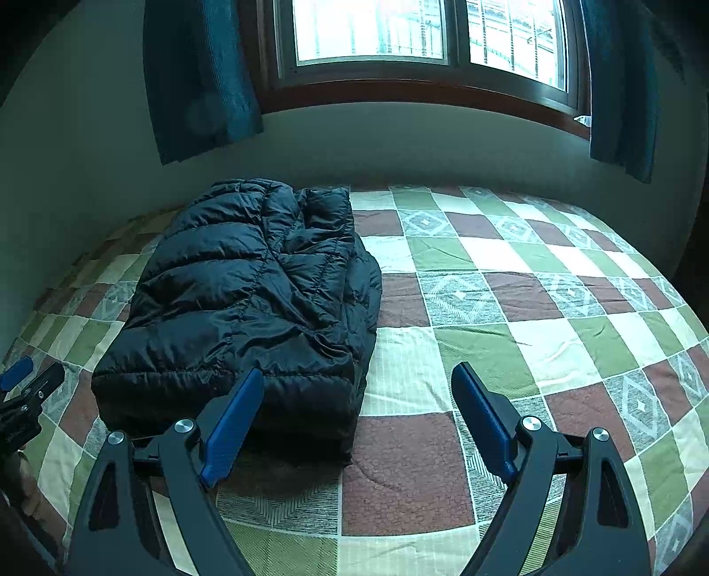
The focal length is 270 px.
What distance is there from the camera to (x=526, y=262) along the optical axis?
435 millimetres

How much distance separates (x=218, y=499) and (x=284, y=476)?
68 millimetres

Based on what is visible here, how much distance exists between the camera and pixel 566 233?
54.1 cm

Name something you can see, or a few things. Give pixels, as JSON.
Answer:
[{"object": "window", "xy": [421, 31]}, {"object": "cloth curtains", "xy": [199, 75]}]

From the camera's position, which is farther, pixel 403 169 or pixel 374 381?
pixel 403 169

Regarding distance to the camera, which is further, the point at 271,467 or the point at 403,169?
the point at 403,169

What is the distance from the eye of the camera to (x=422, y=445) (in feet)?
0.70

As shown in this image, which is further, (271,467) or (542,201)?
(542,201)

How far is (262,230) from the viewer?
0.986ft

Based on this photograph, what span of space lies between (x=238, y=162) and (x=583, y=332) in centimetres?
93.2

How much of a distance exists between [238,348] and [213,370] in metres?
0.03

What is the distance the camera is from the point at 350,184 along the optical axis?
0.76 meters

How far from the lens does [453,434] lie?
21.7cm

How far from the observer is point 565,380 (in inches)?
9.59

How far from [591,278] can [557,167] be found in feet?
2.04

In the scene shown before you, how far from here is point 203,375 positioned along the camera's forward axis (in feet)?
0.52

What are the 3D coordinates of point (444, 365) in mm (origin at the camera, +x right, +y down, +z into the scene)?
(96, 78, 283)

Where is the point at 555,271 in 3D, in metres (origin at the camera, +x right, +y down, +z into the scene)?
(0.374, -0.044, 0.414)
